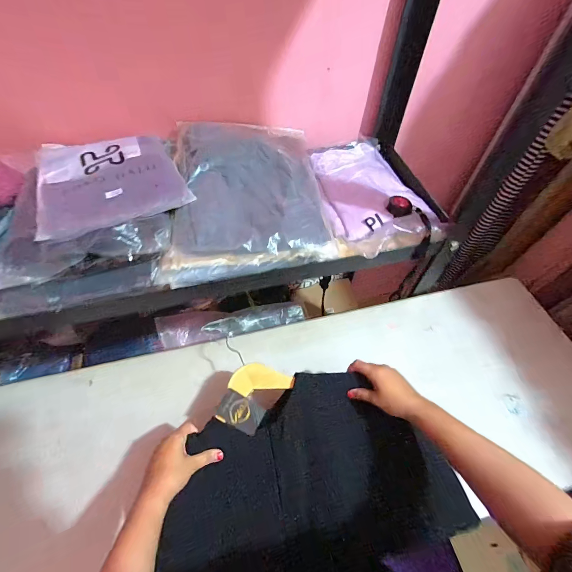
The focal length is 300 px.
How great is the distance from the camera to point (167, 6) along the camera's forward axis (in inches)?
28.73

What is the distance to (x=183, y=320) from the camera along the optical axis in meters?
1.040

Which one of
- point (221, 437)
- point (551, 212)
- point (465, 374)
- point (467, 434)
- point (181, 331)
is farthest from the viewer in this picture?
point (181, 331)

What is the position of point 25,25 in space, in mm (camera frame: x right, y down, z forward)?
(-629, -630, 729)

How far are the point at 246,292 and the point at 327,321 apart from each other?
46.7cm

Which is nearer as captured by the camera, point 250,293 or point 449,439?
point 449,439

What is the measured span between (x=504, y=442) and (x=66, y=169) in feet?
3.441

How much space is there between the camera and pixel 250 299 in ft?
3.989

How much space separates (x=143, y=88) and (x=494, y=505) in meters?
1.095

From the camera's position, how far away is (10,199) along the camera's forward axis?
0.582 metres

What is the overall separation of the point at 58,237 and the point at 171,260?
0.181m

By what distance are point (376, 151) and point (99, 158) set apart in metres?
0.660

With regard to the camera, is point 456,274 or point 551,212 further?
point 456,274

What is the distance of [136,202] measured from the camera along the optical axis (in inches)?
21.96

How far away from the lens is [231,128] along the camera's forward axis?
69.6 cm

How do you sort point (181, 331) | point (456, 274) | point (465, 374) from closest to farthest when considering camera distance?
1. point (465, 374)
2. point (181, 331)
3. point (456, 274)

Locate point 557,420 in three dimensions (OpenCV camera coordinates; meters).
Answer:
(0.626, 0.309, 0.694)

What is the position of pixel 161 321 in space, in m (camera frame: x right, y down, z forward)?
(-0.422, 0.120, 1.019)

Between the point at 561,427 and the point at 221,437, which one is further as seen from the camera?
the point at 561,427

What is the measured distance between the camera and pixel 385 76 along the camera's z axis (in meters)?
0.709

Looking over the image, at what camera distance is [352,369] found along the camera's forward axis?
21.48 inches

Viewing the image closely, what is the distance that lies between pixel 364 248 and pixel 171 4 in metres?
0.750

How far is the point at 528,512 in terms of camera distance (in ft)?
1.119
